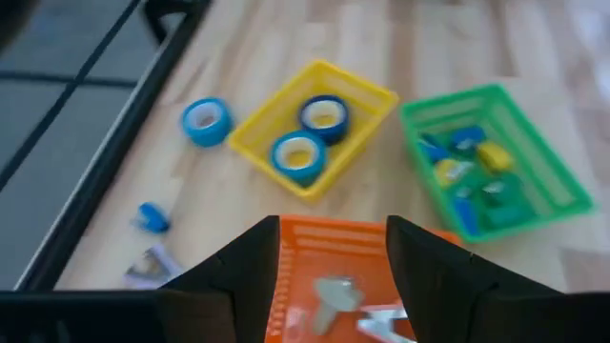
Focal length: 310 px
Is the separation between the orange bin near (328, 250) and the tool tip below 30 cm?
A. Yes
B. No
A.
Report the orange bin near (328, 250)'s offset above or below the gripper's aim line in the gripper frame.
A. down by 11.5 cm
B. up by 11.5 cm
A.
